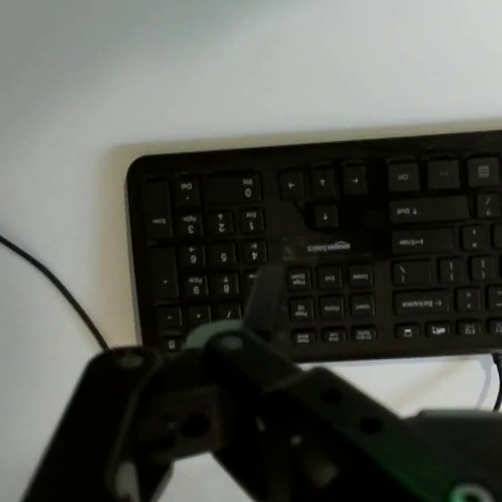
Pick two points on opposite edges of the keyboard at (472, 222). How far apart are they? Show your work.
Real span ≈ 13.6 cm
Edge pixels: (468, 132), (479, 352)
Span in the image = √((479 − 468)² + (352 − 132)²) = 220 px
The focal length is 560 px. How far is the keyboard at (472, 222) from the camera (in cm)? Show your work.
Depth = focal length × real span / span in the image = 560 × 13.6 / 220 = 34.6 cm
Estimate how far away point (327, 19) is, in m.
0.34
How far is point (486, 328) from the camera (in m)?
0.35
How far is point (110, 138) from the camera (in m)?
0.35
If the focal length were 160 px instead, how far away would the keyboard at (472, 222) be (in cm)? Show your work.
Depth = focal length × real span / span in the image = 160 × 13.6 / 220 = 9.9 cm
